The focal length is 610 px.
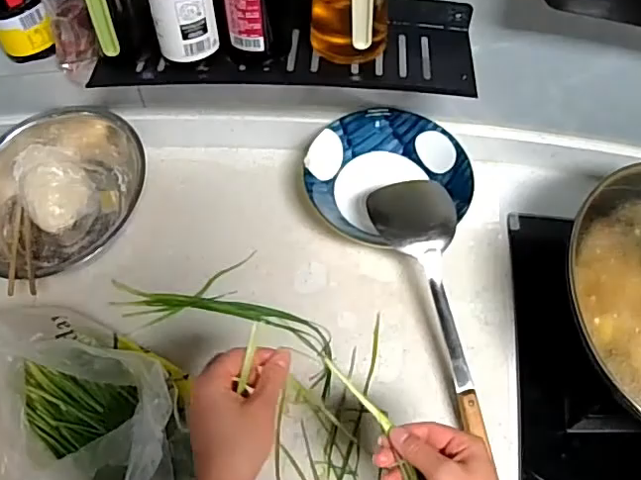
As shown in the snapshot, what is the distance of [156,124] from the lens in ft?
2.720

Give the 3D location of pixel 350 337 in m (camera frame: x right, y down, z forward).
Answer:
(0.035, 0.114, 0.711)

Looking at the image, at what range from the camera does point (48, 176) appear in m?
0.754

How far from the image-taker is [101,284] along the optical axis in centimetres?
74.6

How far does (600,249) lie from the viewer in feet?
2.071

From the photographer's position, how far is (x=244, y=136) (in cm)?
82.3

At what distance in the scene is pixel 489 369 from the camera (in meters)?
0.693

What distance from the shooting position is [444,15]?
0.637 meters

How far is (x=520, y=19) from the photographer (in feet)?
2.046

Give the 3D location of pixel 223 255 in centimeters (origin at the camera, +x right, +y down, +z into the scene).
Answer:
(-12.3, 1.9, 76.7)

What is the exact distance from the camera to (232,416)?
16.55 inches
